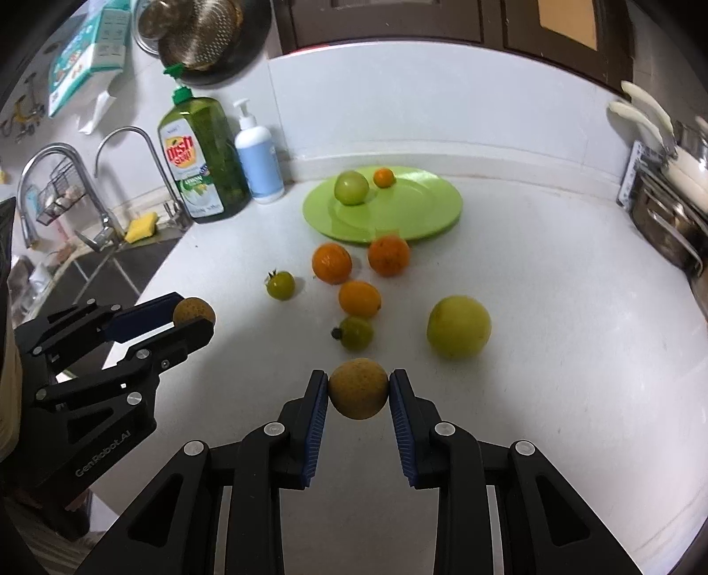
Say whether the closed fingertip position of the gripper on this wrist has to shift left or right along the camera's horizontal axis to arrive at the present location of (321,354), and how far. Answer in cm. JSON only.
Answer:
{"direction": "left", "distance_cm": 3.2}

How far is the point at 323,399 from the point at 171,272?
36.4cm

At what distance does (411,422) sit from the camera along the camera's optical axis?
0.081m

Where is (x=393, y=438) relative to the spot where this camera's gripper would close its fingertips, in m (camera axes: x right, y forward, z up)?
(0.024, 0.047, -0.059)

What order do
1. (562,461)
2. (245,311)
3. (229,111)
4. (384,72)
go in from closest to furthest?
1. (562,461)
2. (245,311)
3. (384,72)
4. (229,111)

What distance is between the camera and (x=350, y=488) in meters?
0.155

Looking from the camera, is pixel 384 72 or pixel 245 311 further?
pixel 384 72

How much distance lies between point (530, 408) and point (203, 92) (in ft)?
2.139

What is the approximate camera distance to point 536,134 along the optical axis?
0.345 m

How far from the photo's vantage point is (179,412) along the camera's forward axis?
19.9 cm

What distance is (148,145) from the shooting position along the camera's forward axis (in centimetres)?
31.7

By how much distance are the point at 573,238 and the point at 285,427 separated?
1.400 feet

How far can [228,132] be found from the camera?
0.344 meters

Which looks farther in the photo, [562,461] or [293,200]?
[293,200]

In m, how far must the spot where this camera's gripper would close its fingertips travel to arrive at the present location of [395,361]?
0.093

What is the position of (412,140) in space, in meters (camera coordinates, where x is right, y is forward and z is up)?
(0.095, 0.407, 0.283)

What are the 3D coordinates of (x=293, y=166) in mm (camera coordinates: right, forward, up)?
(-118, 448, 254)

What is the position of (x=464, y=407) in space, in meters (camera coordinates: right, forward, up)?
(0.080, 0.184, -0.078)

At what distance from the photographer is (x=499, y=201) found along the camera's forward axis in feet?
1.204

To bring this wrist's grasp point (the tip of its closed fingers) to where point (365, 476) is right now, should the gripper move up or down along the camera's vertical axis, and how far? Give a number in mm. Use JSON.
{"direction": "down", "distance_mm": 81}

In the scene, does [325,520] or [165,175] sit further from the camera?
[165,175]

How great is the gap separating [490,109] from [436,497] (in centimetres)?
52.5

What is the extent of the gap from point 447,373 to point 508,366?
0.179 ft

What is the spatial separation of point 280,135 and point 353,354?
419 mm

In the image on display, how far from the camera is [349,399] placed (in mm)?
111

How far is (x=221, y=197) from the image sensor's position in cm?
38.5

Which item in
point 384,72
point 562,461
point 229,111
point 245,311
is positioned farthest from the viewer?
point 229,111
